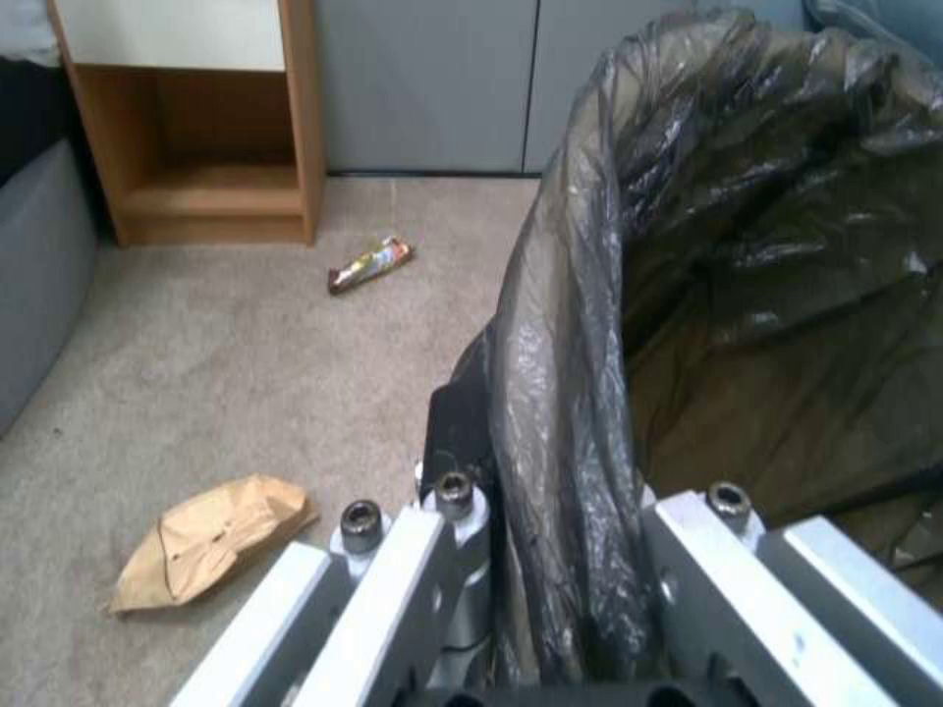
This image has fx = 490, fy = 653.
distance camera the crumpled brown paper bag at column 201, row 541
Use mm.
about 509 millimetres
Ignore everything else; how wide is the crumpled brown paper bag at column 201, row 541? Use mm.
about 90 millimetres
